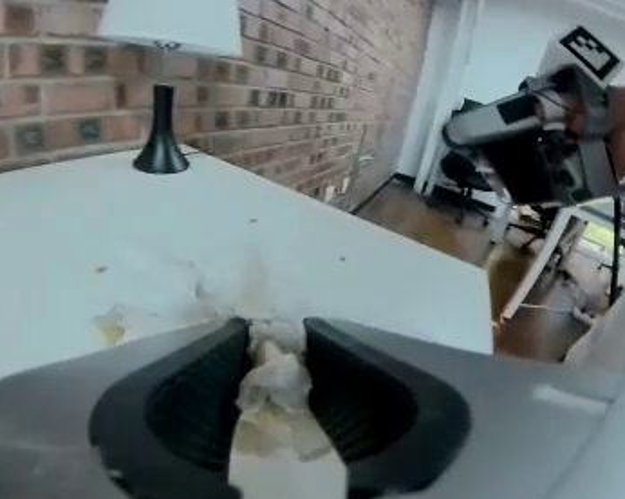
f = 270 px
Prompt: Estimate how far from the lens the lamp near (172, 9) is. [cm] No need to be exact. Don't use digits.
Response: twenty-one centimetres

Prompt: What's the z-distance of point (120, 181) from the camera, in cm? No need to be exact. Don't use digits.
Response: thirty-two centimetres

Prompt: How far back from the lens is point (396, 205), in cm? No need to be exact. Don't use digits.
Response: two hundred sixty centimetres

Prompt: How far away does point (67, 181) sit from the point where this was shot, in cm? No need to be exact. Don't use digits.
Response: twenty-eight centimetres

